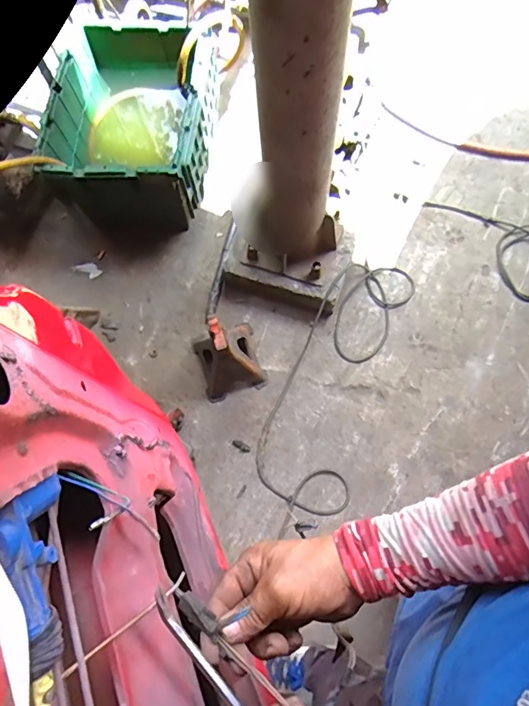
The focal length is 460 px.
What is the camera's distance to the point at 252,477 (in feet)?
4.25

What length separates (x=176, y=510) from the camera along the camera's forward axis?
0.51m

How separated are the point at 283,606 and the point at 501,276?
1407 millimetres

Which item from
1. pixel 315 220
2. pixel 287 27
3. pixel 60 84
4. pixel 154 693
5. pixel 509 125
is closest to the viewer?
pixel 154 693

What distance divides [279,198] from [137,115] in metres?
1.25

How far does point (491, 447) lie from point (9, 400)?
4.352ft

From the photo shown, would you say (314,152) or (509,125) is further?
(509,125)

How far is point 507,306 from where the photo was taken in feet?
4.63

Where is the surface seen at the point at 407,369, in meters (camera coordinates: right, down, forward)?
(0.426, 0.049, 1.383)

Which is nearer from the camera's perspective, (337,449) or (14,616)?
(14,616)

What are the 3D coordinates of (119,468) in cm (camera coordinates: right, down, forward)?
(-11.0, 8.8, 35.4)

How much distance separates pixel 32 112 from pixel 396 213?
1318mm

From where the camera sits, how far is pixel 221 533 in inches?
49.31

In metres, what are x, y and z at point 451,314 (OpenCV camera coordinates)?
(0.579, -0.120, 1.436)

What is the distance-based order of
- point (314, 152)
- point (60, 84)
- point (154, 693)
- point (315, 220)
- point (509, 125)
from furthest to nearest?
point (509, 125) > point (60, 84) > point (315, 220) > point (314, 152) > point (154, 693)

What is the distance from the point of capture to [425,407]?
1.33m

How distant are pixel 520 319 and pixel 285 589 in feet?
4.36

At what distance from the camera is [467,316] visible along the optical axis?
1420 millimetres

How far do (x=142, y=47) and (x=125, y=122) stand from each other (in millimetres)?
562

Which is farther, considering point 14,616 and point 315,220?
point 315,220

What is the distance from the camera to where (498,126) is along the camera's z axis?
5.970 ft

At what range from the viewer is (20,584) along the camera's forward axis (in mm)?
223

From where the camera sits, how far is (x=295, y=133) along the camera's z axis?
95.1 cm
